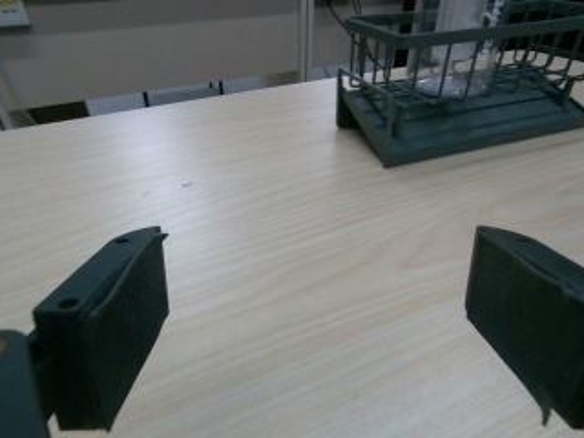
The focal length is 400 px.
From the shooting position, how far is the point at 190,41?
1586 millimetres

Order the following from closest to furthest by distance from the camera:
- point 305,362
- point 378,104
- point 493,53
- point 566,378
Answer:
point 566,378, point 305,362, point 493,53, point 378,104

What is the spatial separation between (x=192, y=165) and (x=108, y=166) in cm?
7.6

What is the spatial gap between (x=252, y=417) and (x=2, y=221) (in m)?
0.246

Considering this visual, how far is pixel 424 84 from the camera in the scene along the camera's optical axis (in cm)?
35.1

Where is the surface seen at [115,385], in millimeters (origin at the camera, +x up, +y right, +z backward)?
(-31, -33, -73)

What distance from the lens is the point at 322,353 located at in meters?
0.195

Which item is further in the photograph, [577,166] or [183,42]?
[183,42]

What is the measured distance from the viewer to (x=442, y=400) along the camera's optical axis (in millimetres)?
174

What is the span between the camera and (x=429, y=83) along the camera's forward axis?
348 millimetres

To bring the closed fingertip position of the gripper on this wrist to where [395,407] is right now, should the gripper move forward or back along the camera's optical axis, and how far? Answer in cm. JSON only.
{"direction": "forward", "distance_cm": 5.8}

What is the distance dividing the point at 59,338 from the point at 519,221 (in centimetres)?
29.7

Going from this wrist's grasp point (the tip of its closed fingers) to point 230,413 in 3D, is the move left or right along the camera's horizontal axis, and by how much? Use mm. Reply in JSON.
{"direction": "left", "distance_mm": 34}

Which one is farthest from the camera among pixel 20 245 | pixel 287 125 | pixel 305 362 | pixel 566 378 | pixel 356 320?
pixel 287 125

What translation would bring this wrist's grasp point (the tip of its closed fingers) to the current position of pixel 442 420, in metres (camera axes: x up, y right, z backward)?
(-0.077, 0.056, -0.053)

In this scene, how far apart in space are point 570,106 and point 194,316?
0.422m

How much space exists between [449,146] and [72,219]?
1.046 ft

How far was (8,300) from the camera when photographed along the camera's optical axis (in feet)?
0.737

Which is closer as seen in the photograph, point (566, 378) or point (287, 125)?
point (566, 378)

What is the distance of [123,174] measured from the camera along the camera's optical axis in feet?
1.126

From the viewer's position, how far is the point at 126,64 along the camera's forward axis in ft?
5.089

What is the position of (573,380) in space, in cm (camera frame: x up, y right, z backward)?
(-2.8, 4.9, -6.9)

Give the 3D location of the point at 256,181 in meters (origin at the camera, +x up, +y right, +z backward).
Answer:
(0.031, -0.030, -0.331)

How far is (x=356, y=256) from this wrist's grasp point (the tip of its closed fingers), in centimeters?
14.5

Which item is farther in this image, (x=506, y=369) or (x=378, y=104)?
(x=378, y=104)

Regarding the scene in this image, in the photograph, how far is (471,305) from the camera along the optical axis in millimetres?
100
